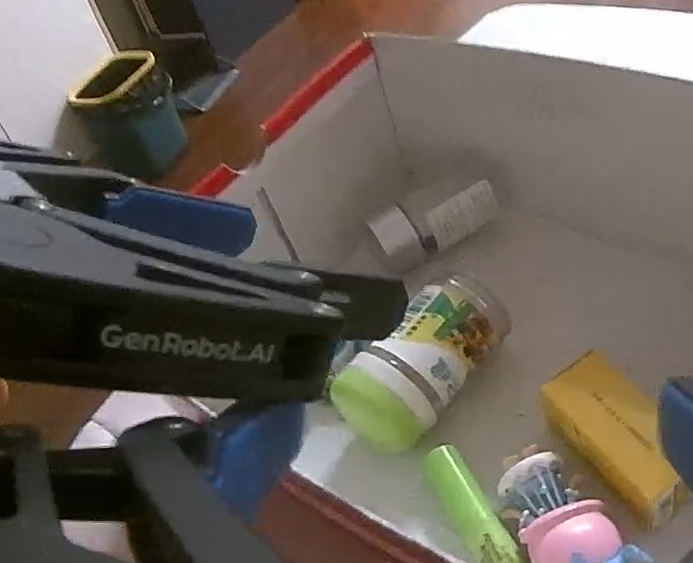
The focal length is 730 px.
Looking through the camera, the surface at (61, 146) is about 185 cm away.
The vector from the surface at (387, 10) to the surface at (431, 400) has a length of 207 cm.
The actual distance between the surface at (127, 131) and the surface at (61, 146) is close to 22 cm.
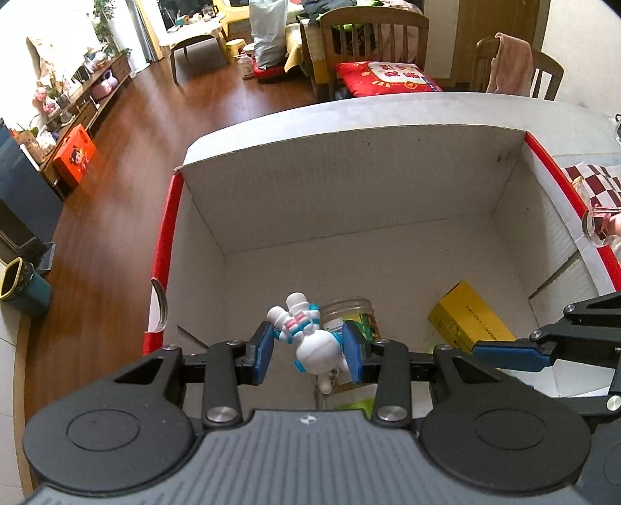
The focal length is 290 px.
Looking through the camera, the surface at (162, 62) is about 293 cm away.
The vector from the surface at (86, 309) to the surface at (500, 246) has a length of 151 cm.
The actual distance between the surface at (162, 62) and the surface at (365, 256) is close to 431 cm.
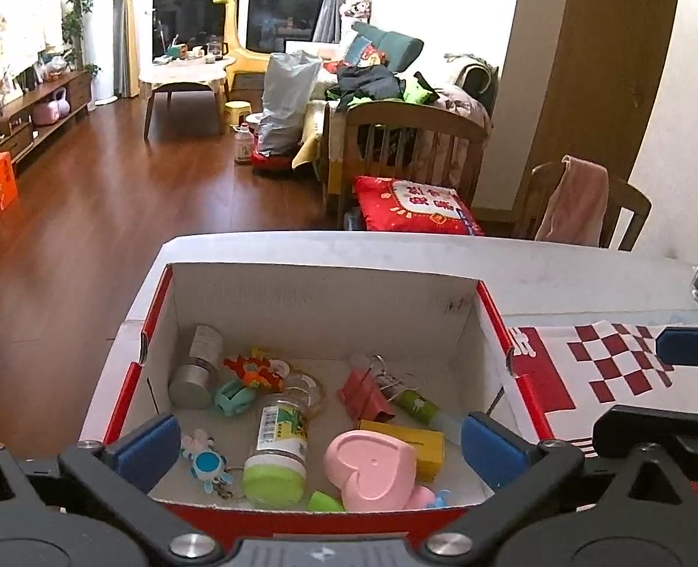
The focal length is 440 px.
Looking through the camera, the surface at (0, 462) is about 7 cm away.
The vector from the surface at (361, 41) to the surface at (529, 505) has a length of 384 cm.
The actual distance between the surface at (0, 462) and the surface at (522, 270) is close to 64 cm.
